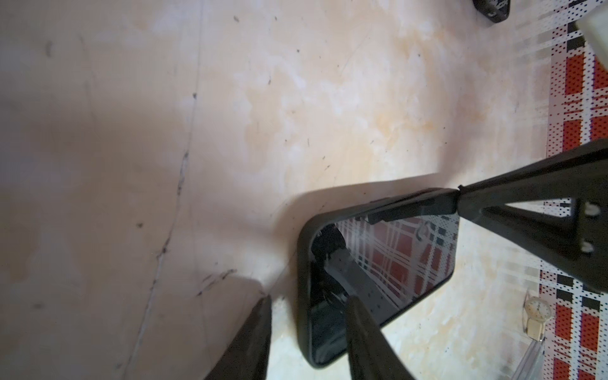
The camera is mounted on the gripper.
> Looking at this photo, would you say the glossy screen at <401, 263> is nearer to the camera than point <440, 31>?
yes
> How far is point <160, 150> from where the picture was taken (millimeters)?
approx. 73 mm
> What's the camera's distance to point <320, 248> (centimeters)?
approx. 10.2 cm
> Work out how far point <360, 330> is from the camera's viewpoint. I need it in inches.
approx. 2.9 in
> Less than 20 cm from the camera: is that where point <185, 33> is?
yes
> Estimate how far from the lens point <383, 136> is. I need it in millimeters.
approx. 137 mm
